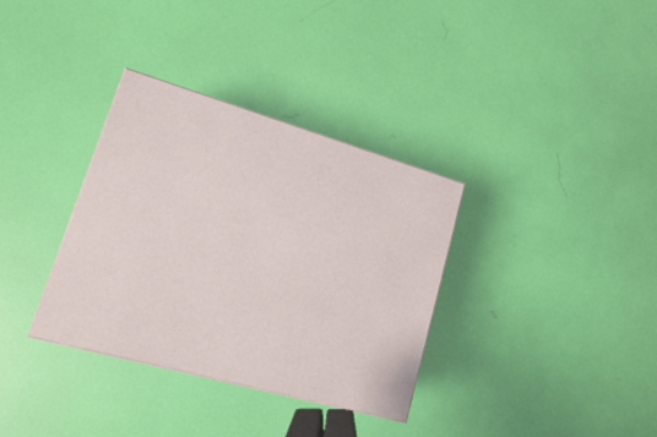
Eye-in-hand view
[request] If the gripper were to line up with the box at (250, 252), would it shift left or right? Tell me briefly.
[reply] Left, no doubt.
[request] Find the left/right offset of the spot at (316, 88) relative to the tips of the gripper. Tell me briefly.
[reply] Approximately 0.5 in to the left.
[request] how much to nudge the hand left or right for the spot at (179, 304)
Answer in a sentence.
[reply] My estimate is 1.7 in to the left.
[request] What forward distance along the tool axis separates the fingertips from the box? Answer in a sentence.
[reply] It's 2.0 in.
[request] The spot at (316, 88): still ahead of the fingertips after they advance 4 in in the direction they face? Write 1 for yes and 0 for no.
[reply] 1
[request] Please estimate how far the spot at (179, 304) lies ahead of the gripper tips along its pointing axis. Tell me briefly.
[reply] Around 1.4 in forward.
